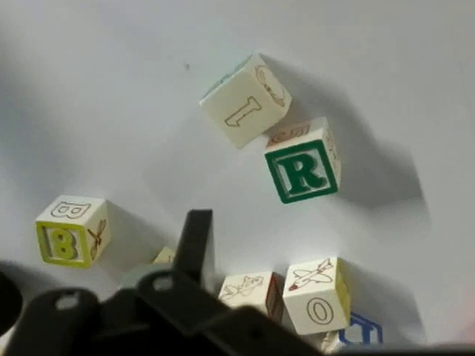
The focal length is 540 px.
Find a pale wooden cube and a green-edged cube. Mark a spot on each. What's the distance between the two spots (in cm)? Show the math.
Pale wooden cube: at (246, 102), depth ≈ 25.2 cm
Green-edged cube: at (302, 157), depth ≈ 25.4 cm
Offset across the image ≈ 3.7 cm
Depth offset = 25.4 − 25.2 = 0.2 cm
Total distance = √(offset across the image² + depth offset²) = √(3.7² + 0.2²) = 3.7 cm
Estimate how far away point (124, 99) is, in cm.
29.6
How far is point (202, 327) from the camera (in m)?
0.09
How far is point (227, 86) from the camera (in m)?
0.25
